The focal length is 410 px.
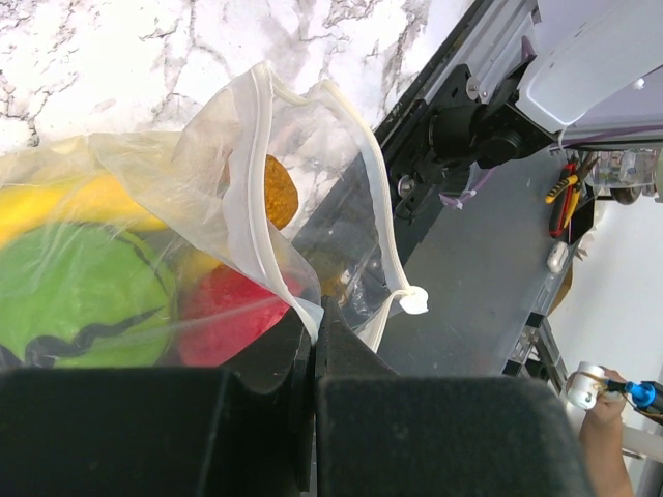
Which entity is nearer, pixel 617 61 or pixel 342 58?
pixel 617 61

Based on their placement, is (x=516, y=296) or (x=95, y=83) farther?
(x=516, y=296)

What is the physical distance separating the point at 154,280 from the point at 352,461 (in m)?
0.241

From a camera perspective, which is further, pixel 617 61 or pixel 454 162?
pixel 454 162

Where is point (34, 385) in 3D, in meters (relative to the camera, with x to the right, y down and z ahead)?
(-0.024, 0.011, 0.032)

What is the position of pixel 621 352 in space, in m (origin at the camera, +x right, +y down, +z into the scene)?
(1.556, 0.538, 2.176)

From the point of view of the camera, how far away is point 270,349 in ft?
0.299

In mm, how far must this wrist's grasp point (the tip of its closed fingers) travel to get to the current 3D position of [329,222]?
268

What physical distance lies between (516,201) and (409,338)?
0.318 meters

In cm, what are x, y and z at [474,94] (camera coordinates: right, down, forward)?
(18.5, -20.9, 53.1)

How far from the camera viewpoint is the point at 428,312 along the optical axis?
1.816ft

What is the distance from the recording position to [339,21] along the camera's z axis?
1.251 ft

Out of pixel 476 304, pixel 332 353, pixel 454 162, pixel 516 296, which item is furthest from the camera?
pixel 516 296

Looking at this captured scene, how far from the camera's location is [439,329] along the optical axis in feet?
1.905

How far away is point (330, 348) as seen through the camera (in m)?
0.092

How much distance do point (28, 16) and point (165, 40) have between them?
0.078 metres

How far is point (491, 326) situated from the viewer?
688 millimetres

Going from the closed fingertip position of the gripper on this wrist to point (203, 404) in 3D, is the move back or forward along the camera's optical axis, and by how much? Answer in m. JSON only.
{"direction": "back", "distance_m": 0.115}

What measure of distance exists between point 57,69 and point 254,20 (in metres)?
0.152

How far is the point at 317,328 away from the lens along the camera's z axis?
107 mm

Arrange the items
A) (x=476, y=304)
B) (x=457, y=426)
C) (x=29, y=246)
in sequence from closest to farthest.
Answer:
(x=457, y=426), (x=29, y=246), (x=476, y=304)

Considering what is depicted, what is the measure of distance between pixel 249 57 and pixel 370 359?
31.1 cm

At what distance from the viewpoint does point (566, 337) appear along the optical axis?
7.777 ft

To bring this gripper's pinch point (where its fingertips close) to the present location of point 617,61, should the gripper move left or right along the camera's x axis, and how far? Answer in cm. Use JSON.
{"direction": "right", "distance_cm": 21.4}

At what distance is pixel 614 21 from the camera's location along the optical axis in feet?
0.912

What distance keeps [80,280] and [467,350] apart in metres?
0.567

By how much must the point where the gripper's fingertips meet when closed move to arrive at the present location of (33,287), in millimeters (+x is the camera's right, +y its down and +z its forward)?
(-168, 1, 83)
